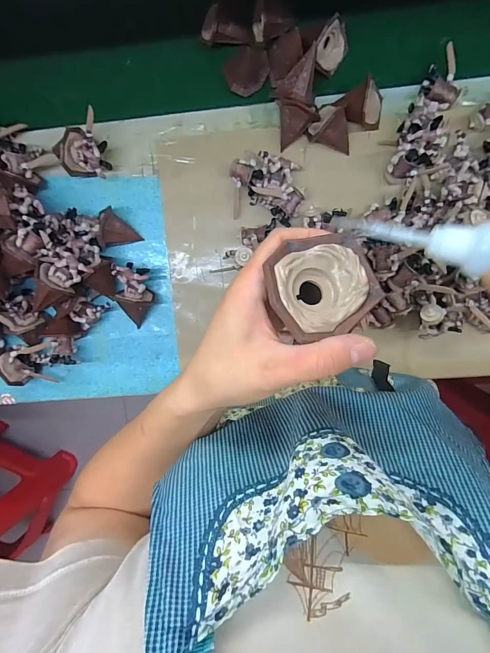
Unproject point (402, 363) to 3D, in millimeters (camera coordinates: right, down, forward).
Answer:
(260, 61, 572)

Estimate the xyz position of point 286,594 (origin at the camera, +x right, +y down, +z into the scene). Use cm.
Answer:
(2.0, 13.1, 17.0)

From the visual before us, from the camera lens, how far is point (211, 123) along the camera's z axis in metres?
0.528

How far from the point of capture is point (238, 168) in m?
0.510

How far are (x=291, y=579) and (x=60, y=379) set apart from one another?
562mm

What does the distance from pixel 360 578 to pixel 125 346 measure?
1.641 ft

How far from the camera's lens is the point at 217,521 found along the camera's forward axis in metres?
0.202

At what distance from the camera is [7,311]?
1.760ft

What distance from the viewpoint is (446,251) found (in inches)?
6.22

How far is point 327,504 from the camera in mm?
155

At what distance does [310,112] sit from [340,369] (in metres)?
0.442

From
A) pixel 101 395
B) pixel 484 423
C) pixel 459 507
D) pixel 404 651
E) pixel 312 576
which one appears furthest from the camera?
pixel 484 423

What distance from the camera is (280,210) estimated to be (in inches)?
20.28

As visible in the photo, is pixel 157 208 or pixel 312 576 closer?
pixel 312 576

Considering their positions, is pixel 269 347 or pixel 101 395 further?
pixel 101 395

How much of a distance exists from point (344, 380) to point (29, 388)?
547 millimetres

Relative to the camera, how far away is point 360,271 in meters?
0.198

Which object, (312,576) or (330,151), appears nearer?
(312,576)

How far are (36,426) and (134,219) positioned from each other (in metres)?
1.393

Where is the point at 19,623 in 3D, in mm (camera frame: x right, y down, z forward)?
(-128, 168, 195)

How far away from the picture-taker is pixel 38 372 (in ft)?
1.967

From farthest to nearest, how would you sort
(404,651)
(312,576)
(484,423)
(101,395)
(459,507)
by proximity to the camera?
(484,423), (101,395), (459,507), (312,576), (404,651)

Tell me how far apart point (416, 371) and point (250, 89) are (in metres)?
0.506
